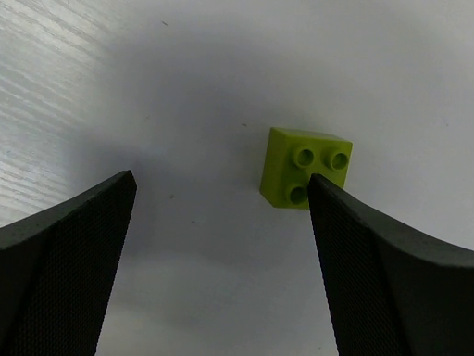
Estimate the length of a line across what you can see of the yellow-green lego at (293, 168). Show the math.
Actual size: about 3.5 cm
Edges: (265, 164), (345, 178)
Size in the image = sqrt((345 - 265)^2 + (178 - 164)^2) = 81 px
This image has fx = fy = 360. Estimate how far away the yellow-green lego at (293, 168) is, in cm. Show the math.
Depth = focal length * actual size / size in the image = 360 * 3.5 / 81 = 15.6 cm
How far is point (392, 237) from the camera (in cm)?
8.3
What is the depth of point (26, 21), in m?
0.130
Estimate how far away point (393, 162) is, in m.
0.181
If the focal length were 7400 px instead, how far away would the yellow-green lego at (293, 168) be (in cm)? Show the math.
Depth = focal length * actual size / size in the image = 7400 * 3.5 / 81 = 319.8 cm
